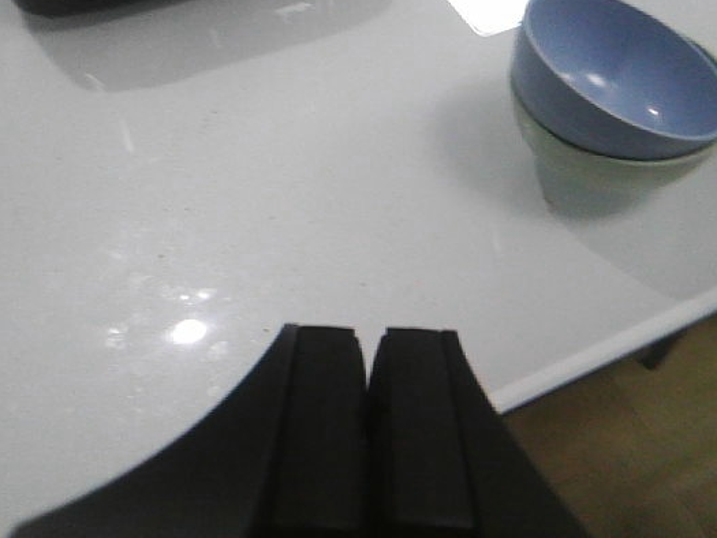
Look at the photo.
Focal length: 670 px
Seen from the camera, the spot at (682, 56) lies at a depth of 42 centimetres.
From where the picture was taken, the spot at (357, 527) is about 7 centimetres away.
Along the viewing axis, the spot at (73, 133) lies beyond the spot at (103, 463) by 13 centimetres.
From the lens, the spot at (672, 510) is about 104 centimetres away.
Between the spot at (465, 223) and the spot at (631, 534), the one that lies farther from the camera is the spot at (631, 534).
Measured in 3D, the distance from the spot at (682, 56) to the spot at (631, 534) is 83 centimetres.
